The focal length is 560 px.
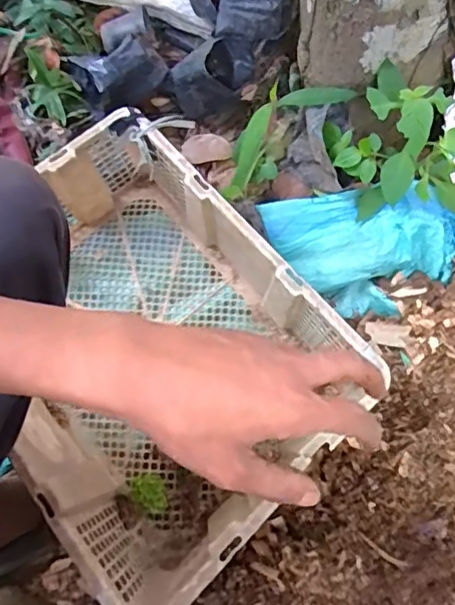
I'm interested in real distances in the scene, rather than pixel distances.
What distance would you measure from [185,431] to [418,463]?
18.39 inches

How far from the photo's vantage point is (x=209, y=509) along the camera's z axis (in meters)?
0.770

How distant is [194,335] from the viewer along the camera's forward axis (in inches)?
13.27

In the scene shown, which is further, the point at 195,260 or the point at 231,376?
the point at 195,260

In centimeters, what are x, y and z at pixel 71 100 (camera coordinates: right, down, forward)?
(-25.3, -33.0, 86.8)

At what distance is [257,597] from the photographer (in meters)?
0.718

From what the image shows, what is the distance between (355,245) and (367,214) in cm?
4.7

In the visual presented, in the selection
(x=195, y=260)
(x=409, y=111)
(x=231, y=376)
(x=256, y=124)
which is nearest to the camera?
(x=231, y=376)

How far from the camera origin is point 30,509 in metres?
0.743

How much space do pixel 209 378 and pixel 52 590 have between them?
547 mm

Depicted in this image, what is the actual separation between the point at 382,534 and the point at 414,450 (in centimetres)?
9.6

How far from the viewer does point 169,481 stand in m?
0.770

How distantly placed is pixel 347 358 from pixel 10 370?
192 millimetres

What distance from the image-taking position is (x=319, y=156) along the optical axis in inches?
29.92

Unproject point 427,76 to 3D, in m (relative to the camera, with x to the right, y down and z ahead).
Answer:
(0.292, -0.329, 0.747)

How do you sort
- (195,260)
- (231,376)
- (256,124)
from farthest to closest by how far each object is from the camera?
(195,260), (256,124), (231,376)

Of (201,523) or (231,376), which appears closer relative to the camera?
(231,376)

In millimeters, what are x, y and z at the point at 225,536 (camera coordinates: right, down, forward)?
(1, 216, 615)

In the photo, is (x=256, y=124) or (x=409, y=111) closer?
(x=409, y=111)

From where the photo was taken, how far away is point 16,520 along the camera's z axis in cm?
73.3

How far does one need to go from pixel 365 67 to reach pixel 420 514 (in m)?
0.544

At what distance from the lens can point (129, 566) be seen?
0.680m

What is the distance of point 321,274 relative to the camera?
0.782m
